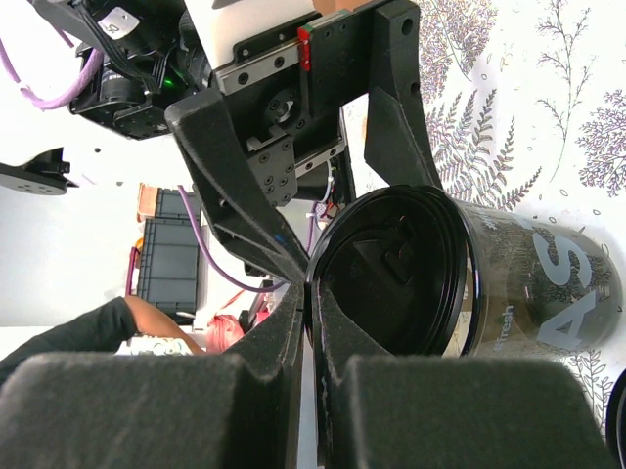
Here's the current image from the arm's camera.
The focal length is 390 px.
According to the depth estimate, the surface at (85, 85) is 27.8 cm from the camera.
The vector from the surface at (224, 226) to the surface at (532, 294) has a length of 15.0 cm.
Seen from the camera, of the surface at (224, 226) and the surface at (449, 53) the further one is the surface at (449, 53).
